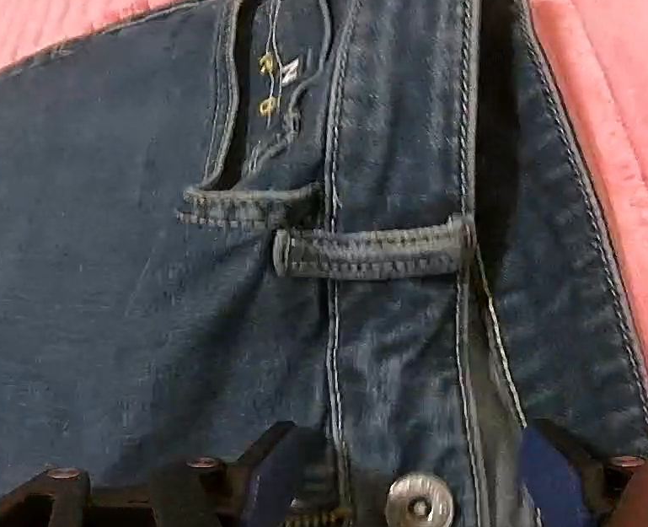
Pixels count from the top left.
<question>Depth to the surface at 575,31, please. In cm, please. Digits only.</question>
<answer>21.6</answer>
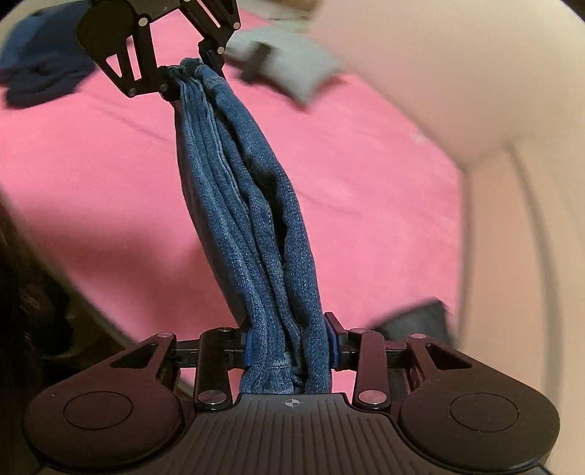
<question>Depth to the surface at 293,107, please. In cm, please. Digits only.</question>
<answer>84.1</answer>
